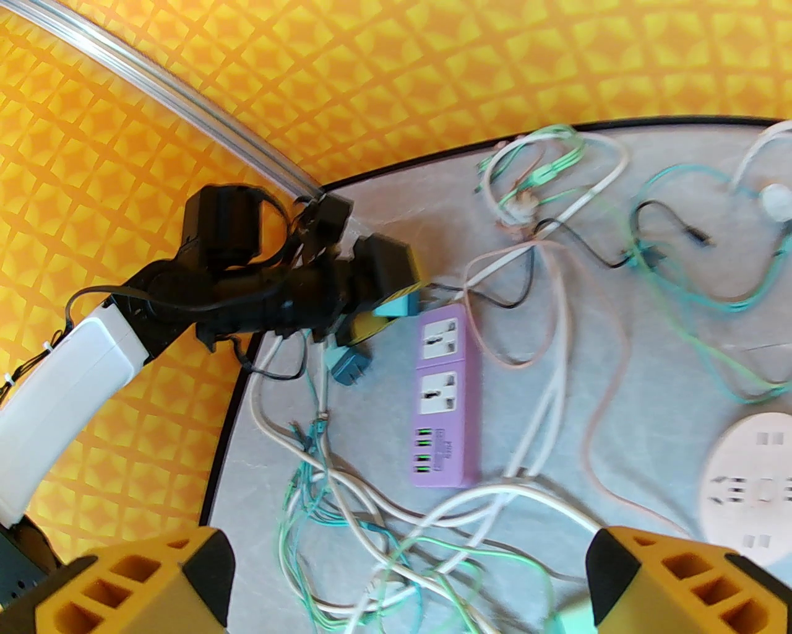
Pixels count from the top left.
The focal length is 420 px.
Q1. The purple socket strip seen at x=442, y=396 — how far ahead of the fingertips along the approach axis?
A1. 22.6 centimeters

Q2. Is the purple socket strip seen at x=442, y=396 right of the gripper or left of it?
A2. Right

